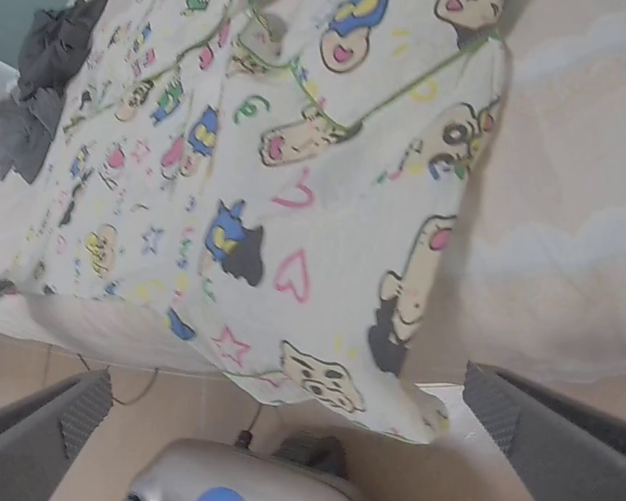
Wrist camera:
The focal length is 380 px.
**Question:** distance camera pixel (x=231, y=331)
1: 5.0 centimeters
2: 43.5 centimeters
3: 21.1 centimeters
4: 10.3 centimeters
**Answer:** 3

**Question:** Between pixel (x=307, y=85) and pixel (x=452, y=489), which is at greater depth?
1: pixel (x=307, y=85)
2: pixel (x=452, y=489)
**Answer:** 2

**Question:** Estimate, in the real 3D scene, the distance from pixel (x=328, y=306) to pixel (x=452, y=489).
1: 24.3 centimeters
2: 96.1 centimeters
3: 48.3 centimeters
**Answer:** 3

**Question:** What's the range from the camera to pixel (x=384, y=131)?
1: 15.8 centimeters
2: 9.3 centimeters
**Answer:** 1

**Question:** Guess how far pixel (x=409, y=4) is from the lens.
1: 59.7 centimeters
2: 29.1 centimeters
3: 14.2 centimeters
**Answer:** 3

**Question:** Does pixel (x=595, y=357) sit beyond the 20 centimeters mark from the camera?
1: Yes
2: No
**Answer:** 2

